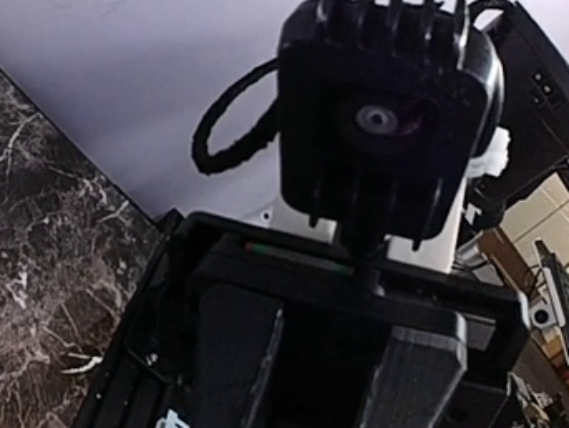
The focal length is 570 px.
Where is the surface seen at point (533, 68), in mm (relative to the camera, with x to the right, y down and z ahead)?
(84, -47, 175)

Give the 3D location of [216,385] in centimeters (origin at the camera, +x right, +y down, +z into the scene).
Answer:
(-1.4, 3.7, 11.9)

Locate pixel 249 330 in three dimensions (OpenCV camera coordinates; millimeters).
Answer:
(-8, 27, 129)

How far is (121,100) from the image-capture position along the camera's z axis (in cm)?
75.5

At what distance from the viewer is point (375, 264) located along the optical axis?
0.494 ft

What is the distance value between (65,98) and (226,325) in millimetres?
717

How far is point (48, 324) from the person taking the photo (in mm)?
498

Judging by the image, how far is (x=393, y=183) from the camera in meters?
0.109

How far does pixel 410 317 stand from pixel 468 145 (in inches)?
2.06

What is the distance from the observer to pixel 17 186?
574 millimetres

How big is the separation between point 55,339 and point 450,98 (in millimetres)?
487

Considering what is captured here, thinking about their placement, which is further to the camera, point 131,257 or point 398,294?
point 131,257

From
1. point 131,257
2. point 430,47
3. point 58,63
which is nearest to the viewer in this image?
point 430,47

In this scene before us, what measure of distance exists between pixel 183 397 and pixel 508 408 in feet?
10.544

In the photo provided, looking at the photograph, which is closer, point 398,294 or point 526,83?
point 398,294

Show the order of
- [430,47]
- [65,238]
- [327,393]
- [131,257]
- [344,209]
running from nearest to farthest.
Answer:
[430,47] < [344,209] < [327,393] < [65,238] < [131,257]

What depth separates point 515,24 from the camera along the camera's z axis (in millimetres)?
179

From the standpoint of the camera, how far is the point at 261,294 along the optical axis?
136 millimetres

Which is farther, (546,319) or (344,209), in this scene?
(546,319)

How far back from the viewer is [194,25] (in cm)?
71.0

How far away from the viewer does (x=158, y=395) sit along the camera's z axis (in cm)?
55.9

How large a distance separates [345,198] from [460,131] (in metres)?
0.030

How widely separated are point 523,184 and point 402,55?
130 mm
